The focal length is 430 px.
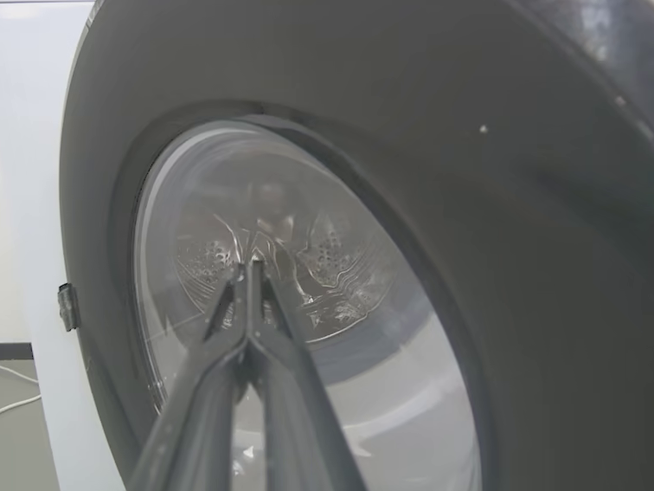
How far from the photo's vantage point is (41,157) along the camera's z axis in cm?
36.9

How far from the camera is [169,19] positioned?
0.605 ft

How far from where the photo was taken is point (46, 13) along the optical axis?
13.44 inches

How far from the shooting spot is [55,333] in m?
0.421

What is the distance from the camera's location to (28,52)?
0.345 m

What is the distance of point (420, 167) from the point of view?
0.435 ft

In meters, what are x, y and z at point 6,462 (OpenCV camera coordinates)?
(-0.607, 0.418, 0.715)

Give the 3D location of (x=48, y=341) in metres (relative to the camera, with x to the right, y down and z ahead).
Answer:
(-0.304, 0.106, 0.424)

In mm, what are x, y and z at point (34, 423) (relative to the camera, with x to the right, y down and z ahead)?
(-622, 381, 816)

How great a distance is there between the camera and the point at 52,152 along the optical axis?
37.0 cm

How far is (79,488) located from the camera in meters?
0.491

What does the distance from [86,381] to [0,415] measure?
2.049ft

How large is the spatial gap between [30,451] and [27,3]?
31.75 inches

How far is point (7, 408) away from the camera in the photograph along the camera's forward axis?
33.36 inches
